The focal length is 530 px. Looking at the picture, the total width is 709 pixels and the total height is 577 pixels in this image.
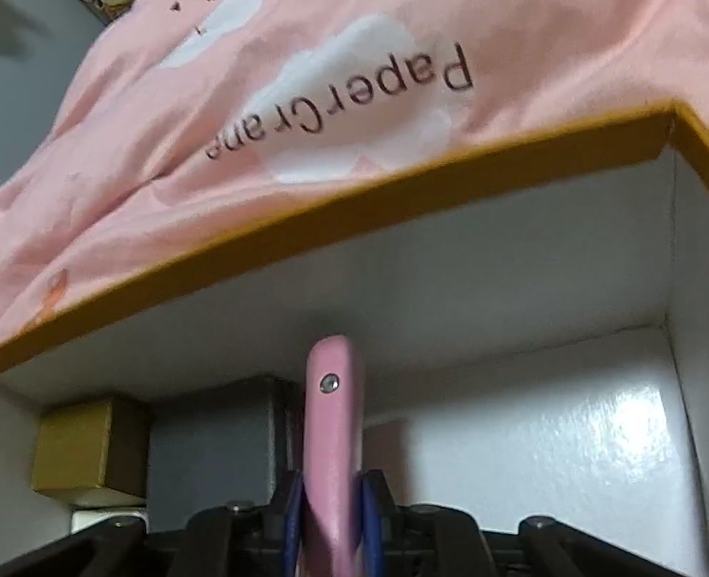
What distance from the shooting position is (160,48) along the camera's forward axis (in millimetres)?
478

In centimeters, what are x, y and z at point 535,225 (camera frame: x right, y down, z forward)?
(4.9, -1.8, 14.1)

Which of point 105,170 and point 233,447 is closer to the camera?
point 233,447

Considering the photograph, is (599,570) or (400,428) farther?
(400,428)

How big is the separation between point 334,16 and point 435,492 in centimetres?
26.9

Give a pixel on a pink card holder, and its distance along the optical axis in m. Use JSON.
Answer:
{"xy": [333, 447], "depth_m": 0.132}

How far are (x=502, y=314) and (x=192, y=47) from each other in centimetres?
35.6

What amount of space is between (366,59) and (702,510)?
0.863ft

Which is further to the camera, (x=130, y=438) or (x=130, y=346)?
(x=130, y=438)

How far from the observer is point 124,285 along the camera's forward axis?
6.38 inches

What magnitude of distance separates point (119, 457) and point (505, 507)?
16.5 cm

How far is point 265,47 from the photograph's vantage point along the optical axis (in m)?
0.327

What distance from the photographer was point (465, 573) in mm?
70

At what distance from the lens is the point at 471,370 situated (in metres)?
0.213

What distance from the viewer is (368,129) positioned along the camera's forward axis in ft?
0.970

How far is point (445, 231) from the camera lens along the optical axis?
0.473 ft

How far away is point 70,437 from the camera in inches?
8.72

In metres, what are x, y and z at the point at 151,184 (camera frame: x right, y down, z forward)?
(-0.143, -0.077, 0.361)
